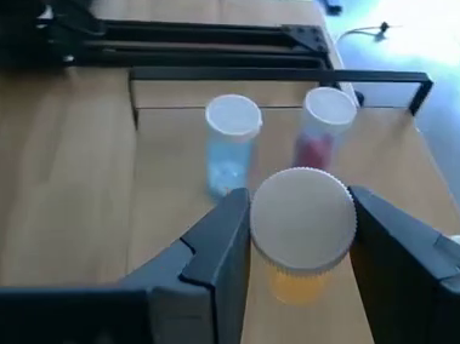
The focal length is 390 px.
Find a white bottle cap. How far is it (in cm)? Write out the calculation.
Position in the image: (328, 104)
Edge pixels: (305, 101), (353, 117)
Apparent size = √((353 - 305)² + (117 - 101)²) = 51 px
Real size ≈ 2.5 cm
Depth = focal length · real size / apparent size = 390 · 2.5 / 51 = 19.1 cm
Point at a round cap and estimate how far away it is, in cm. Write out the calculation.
Position in the image: (301, 215)
Edge pixels: (303, 167), (303, 274)
Apparent size = 274 - 167 = 107 px
Real size ≈ 2.5 cm
Depth = focal length · real size / apparent size = 390 · 2.5 / 107 = 9.1 cm
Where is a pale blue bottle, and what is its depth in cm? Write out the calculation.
Position in the image: (234, 116)
Edge pixels: (206, 147), (252, 146)
Apparent size = √((252 - 206)² + (147 - 146)²) = 46 px
Real size ≈ 2.3 cm
Depth = focal length · real size / apparent size = 390 · 2.3 / 46 = 19.5 cm
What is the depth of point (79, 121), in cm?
42.5
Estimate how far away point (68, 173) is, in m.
0.38
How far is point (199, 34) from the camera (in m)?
0.54
